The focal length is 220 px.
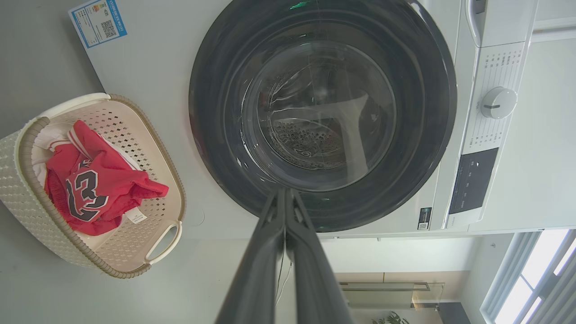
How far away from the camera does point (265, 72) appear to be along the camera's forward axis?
40.6cm

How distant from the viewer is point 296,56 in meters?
0.390

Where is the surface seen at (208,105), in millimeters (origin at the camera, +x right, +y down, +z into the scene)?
(-138, -121, 382)

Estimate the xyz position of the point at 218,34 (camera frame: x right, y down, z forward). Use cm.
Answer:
(-10.8, -21.7, 33.4)

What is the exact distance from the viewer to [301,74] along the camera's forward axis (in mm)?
415

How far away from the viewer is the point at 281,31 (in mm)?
349

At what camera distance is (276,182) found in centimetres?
48.8

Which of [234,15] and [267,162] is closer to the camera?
[234,15]

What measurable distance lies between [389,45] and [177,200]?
1.610ft

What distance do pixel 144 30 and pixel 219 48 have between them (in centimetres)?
14.4

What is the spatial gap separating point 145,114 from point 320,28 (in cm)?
36.4

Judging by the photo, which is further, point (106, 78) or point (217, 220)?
point (217, 220)

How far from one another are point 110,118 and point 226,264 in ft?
2.568

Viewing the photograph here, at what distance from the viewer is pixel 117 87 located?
0.407m

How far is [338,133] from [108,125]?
0.424 metres

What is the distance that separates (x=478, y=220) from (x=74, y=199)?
2.351 ft

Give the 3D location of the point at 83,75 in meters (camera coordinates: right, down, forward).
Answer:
(-0.397, -0.193, 0.409)

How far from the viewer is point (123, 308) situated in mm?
463

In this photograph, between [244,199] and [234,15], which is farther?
[244,199]

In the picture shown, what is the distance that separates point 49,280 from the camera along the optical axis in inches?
13.36

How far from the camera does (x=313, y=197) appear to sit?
1.563ft
